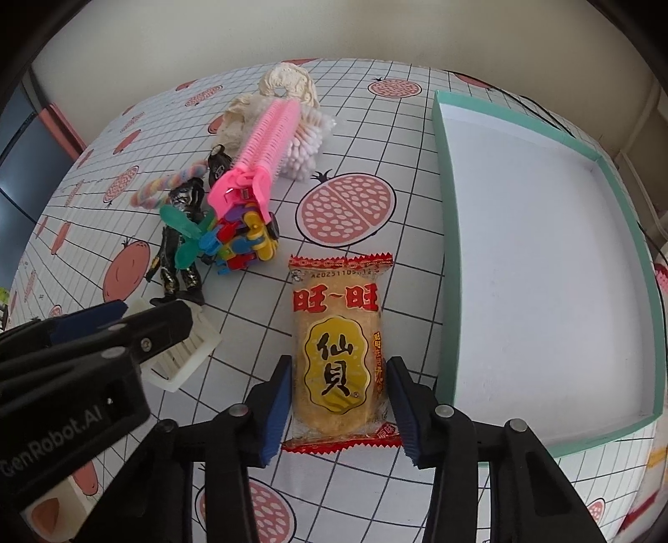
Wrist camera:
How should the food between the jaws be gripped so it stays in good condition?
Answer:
Gently, to avoid crushing it
depth from camera for the snack packet seen at (338,347)
A rough figure will do.
Answer:
10 cm
Could you estimate how far the spot at pixel (426,107) is from the camera? A rough figure will do.
Answer:
21 cm
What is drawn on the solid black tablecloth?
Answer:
The tablecloth is actually white with a black grid, and it has red and pink fruit drawn on it.
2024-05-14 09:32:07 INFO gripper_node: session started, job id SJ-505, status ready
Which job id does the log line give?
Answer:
SJ-505
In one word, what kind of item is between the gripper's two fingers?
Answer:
Snack
